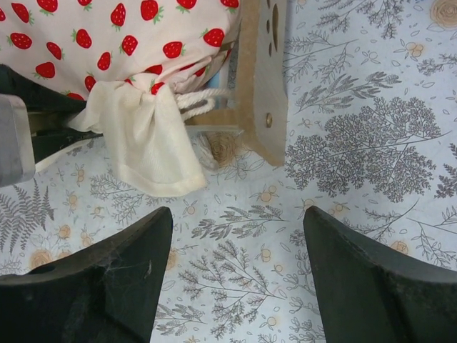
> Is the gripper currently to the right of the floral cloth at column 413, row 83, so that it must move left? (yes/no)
no
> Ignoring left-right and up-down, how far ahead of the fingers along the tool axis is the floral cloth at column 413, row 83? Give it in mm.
188 mm
